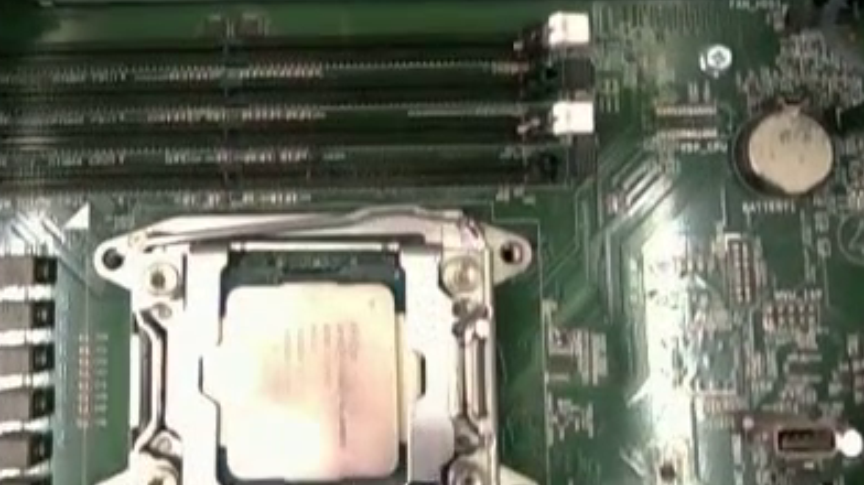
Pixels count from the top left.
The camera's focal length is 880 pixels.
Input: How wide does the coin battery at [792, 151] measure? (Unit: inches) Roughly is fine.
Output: Measured across, the coin battery at [792, 151] comes to 1 in.
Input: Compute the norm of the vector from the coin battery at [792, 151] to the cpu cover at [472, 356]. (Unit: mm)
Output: Between the coin battery at [792, 151] and the cpu cover at [472, 356], the distance is 89 mm.
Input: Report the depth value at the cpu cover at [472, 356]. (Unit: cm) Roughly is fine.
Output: The estimated depth of the cpu cover at [472, 356] from the camera is 20 cm.
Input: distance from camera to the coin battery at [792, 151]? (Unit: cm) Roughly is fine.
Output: Measured from the camera, the coin battery at [792, 151] is 20 cm away.
